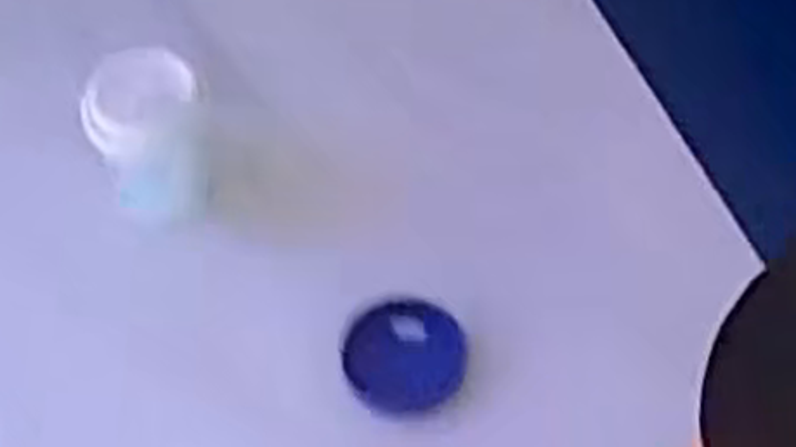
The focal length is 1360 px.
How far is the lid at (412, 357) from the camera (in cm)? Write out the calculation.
Endpoints: (339, 356), (469, 356)
Actual size ≈ 6.0 cm
Apparent size = 469 - 339 = 130 px
Depth = focal length × actual size / apparent size = 1360 × 6.0 / 130 = 62.8 cm
